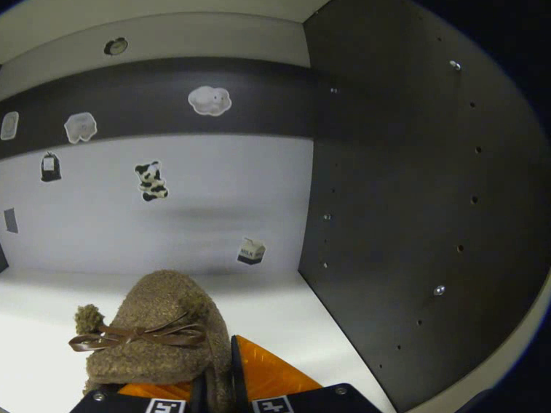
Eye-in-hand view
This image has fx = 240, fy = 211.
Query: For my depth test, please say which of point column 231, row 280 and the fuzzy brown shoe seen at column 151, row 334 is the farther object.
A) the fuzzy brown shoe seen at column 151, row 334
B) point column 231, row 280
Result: B) point column 231, row 280
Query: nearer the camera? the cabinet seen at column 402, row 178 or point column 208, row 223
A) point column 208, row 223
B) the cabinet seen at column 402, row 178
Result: B) the cabinet seen at column 402, row 178
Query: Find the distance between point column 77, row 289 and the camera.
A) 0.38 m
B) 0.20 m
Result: B) 0.20 m
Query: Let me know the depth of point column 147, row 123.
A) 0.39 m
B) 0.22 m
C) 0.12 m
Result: B) 0.22 m
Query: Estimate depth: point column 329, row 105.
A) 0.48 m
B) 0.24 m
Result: B) 0.24 m
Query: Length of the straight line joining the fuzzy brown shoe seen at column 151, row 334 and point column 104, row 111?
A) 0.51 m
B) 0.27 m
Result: B) 0.27 m
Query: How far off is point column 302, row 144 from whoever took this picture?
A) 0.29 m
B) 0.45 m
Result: A) 0.29 m
